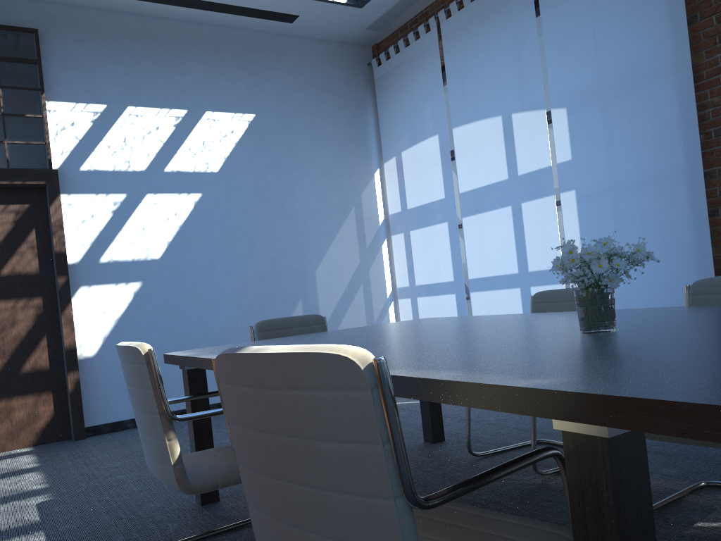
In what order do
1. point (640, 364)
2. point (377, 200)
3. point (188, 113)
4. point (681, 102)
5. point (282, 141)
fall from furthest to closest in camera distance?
1. point (377, 200)
2. point (282, 141)
3. point (188, 113)
4. point (681, 102)
5. point (640, 364)

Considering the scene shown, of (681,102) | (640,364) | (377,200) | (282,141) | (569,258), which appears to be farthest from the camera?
(377,200)

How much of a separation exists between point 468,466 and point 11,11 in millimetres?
5504

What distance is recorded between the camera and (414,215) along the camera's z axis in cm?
699

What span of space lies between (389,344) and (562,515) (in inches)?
42.5

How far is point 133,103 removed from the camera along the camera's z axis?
6.06 metres

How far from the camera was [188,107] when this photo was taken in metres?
6.34

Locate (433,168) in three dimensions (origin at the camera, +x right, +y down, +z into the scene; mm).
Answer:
(774, -1345, 6626)

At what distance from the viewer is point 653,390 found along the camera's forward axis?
0.95 metres

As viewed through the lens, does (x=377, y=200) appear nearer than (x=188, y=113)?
No

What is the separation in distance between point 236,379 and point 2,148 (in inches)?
205

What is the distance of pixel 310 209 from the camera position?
22.9ft

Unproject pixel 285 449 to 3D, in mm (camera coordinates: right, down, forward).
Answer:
(-145, 296, 1204)

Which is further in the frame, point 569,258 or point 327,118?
point 327,118

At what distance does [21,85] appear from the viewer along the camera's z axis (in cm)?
553

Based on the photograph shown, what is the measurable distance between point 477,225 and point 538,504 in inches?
147

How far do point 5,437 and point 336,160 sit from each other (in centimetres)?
433

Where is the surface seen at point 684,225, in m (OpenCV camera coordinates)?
(2.25, -0.49, 4.34)

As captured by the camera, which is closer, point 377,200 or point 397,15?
point 397,15

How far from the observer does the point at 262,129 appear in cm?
674

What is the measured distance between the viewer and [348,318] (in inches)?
282

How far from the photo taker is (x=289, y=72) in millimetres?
6953

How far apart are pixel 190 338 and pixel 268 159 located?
82.6 inches
